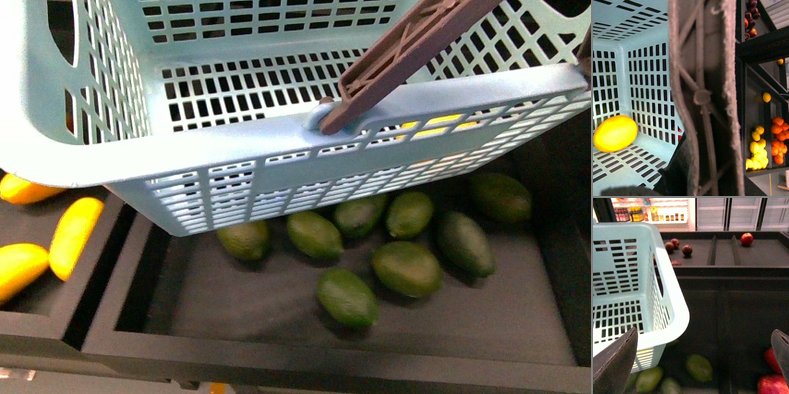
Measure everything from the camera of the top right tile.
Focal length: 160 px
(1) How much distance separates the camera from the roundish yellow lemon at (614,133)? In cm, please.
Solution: Roughly 28.6cm from the viewpoint.
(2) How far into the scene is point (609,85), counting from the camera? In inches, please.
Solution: Looks like 12.0in.
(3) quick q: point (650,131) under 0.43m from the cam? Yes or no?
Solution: Yes
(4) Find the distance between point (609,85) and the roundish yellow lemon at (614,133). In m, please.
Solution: Straight line: 0.093m.
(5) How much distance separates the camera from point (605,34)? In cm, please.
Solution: About 25.1cm from the camera.
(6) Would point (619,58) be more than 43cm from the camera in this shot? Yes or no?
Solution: No
